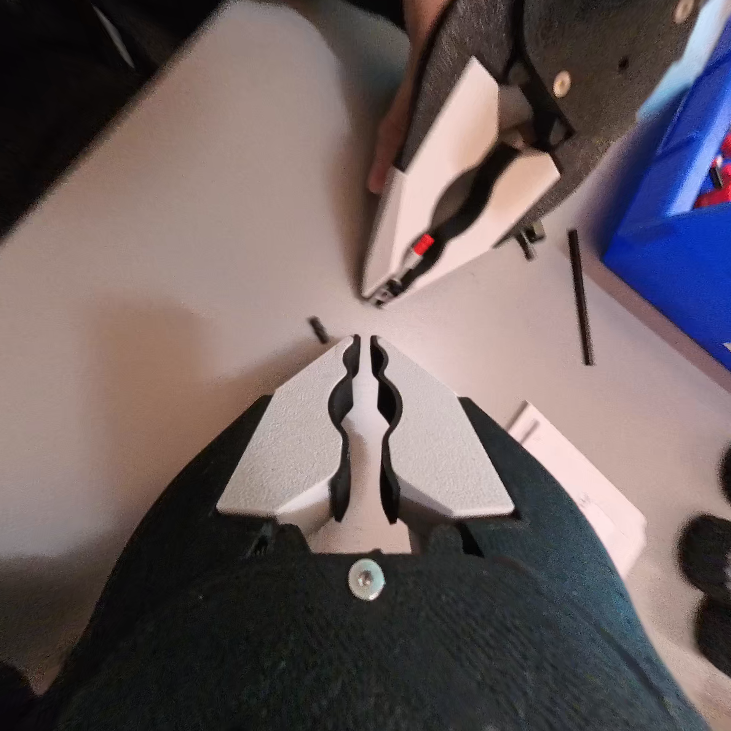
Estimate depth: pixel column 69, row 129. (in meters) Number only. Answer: 0.193
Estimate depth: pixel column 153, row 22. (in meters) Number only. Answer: 0.191
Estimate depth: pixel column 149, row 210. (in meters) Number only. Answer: 0.158
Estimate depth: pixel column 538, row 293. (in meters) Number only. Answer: 0.210
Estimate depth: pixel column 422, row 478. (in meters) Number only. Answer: 0.070
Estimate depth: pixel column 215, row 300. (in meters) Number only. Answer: 0.164
